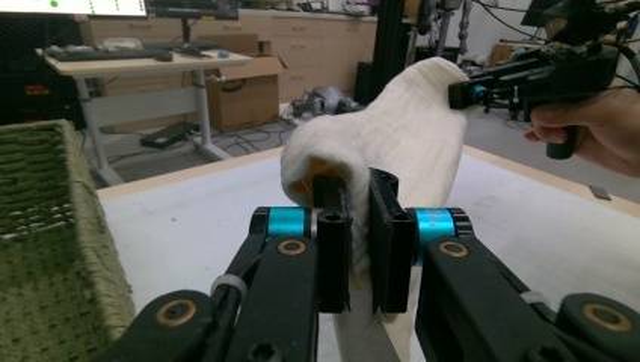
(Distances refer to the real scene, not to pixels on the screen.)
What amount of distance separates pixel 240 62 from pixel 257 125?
1077 millimetres

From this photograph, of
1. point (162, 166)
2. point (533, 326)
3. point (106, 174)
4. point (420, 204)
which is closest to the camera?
point (533, 326)

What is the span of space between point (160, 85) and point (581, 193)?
7.286ft

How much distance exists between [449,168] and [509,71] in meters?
0.16

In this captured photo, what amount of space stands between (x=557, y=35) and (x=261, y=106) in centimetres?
247.5

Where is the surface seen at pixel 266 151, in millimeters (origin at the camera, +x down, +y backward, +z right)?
(-56, -624, -102)

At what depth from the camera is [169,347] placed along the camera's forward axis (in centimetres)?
4.7

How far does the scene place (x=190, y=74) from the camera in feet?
7.12

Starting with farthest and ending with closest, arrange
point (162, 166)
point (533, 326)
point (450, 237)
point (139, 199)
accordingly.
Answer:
point (162, 166), point (139, 199), point (450, 237), point (533, 326)

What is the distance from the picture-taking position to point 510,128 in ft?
9.87

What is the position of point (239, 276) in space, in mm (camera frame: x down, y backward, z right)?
(20, -69, -17)

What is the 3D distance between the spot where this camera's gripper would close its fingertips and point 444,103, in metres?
0.23

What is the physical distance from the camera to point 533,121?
0.31 metres

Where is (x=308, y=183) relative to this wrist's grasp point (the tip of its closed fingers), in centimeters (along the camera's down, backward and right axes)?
(-0.7, -0.5, -1.4)

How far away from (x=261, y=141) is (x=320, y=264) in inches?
93.15

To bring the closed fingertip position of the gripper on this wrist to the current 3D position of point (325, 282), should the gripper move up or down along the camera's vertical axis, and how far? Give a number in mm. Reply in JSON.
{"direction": "down", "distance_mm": 19}

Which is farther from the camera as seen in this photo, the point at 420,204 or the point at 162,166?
the point at 162,166

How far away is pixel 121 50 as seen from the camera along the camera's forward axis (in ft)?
4.82

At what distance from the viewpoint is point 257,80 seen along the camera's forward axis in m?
2.51

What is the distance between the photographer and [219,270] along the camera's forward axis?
1.055ft

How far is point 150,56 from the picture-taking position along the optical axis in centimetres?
147.4

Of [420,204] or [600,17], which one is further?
[600,17]

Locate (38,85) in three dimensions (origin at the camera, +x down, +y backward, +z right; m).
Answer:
(-0.625, -2.115, -1.834)

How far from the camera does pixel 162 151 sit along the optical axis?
7.092ft

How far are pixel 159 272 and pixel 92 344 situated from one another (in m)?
0.08

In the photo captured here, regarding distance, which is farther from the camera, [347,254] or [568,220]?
[568,220]

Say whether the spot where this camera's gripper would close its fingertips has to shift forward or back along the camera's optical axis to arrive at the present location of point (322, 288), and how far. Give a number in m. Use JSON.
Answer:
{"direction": "back", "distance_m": 0.028}
